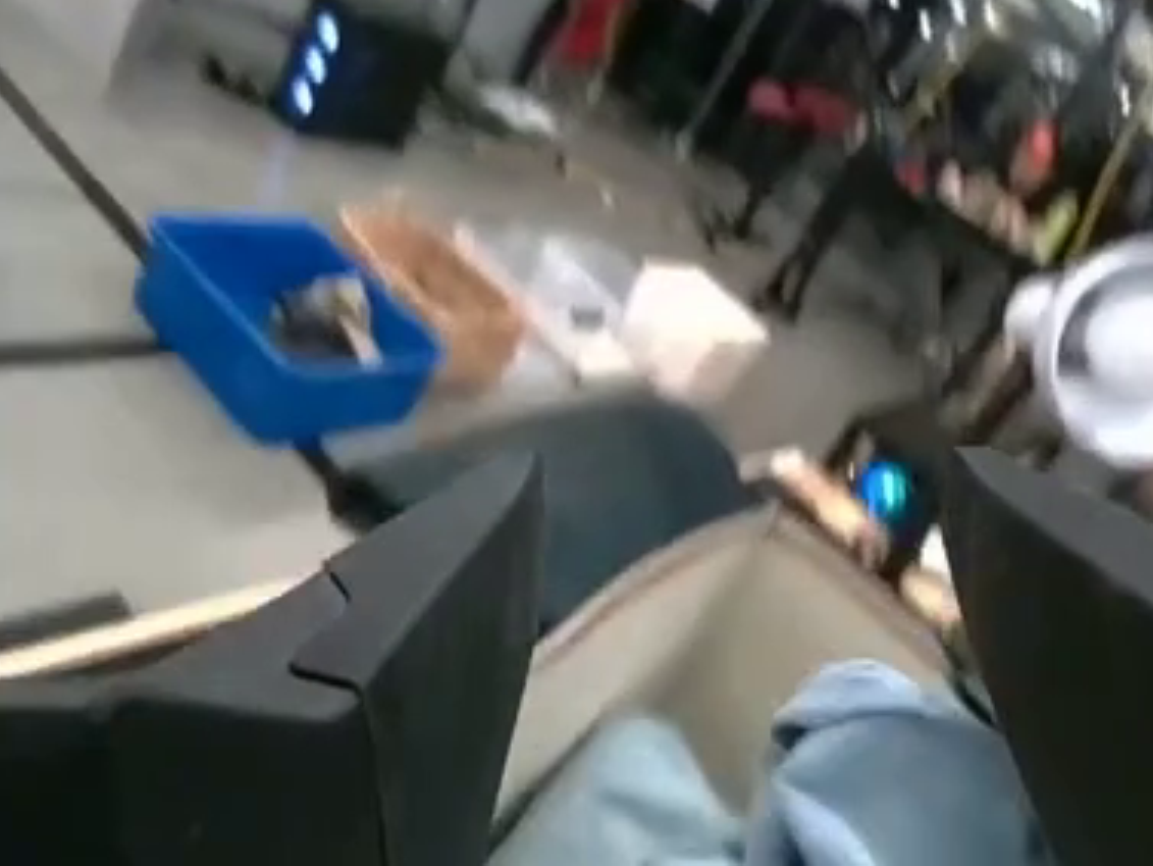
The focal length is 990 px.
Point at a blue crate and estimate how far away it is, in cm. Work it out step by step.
Pixel: (292, 396)
Opposite edges: (165, 216), (384, 425)
Apparent span = sqrt((384 - 165)^2 + (425 - 216)^2) = 303 px
Actual span ≈ 65.4 cm
Depth = focal length * actual span / apparent span = 990 * 65.4 / 303 = 213.7 cm
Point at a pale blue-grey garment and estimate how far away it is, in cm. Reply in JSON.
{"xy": [888, 791], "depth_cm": 28.4}
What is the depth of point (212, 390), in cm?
204.4
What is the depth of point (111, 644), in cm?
44.9
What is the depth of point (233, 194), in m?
2.90
